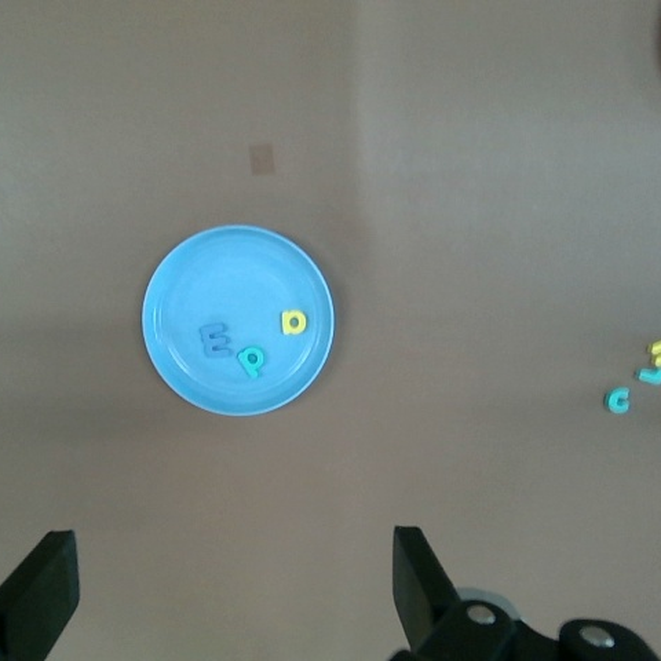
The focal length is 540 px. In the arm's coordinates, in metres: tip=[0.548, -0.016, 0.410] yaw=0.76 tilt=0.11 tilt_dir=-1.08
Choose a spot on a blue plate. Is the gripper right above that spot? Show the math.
Blue plate: at (237, 310)
Where the gripper would land: (272, 321)
Offset right in the image: about -0.037 m
Offset up in the image: about 0.012 m
Image right, in the arm's axes = (cos(yaw), sin(yaw)) = (cos(0.76), sin(0.76)) = (0.725, 0.689)
Image up, in the arm's axes = (-sin(yaw), cos(yaw)) = (-0.689, 0.725)
Move = offset right * image right + offset up * image up = -0.037 * (0.725, 0.689) + 0.012 * (-0.689, 0.725) = (-0.035, -0.017) m
New position = tip + move = (0.548, -0.016) + (-0.035, -0.017) = (0.513, -0.033) m
Length of the move = sqrt((-0.035)^2 + (-0.017)^2) = 0.039 m
Lined up (within 0.02 m)? 0.039 >= 0.02, so no
